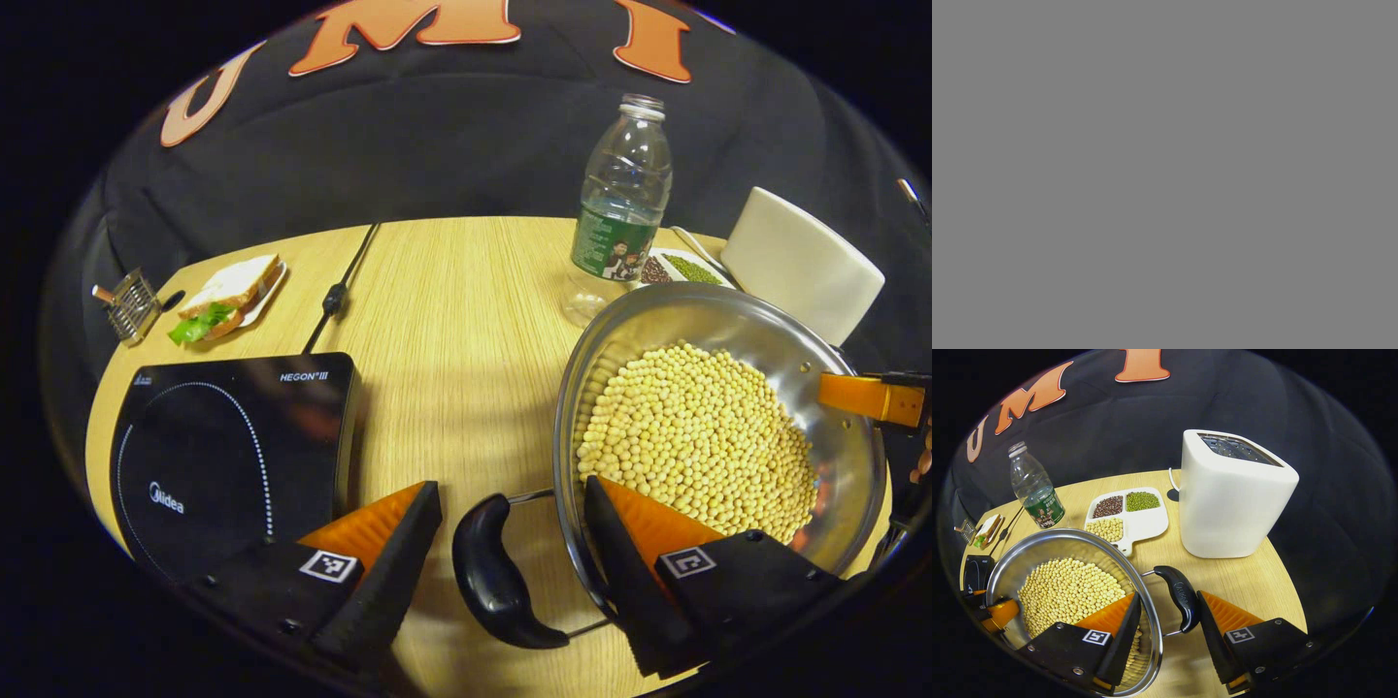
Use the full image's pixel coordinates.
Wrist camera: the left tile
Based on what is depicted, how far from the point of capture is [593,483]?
12.5 cm

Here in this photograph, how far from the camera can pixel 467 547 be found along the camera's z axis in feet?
0.328

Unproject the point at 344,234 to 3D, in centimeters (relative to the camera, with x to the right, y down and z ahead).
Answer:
(-19.8, -20.3, 43.6)

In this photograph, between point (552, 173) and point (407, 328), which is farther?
point (552, 173)

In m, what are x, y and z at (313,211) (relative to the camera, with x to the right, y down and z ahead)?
(-0.285, -0.279, 0.462)

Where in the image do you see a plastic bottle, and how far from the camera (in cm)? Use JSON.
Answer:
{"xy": [621, 208], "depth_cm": 17.3}

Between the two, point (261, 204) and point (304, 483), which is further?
point (261, 204)

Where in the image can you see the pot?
(838, 456)

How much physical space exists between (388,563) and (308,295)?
0.325 metres

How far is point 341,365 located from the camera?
185 mm

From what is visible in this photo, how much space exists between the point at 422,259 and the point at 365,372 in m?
0.190

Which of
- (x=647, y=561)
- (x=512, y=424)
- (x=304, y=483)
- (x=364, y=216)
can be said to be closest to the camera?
(x=647, y=561)

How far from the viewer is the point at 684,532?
2.71 inches

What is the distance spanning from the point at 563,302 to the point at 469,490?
8.06 inches

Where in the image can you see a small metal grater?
(130, 305)

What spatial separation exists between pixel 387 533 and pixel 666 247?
1.632 ft

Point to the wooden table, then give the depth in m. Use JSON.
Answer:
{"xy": [455, 319], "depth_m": 0.279}

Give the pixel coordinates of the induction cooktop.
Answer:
(231, 446)

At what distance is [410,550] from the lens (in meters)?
0.093

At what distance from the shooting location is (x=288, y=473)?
13.3 cm

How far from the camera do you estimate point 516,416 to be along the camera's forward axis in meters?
0.208

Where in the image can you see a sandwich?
[227, 296]

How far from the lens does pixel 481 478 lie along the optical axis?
176 millimetres
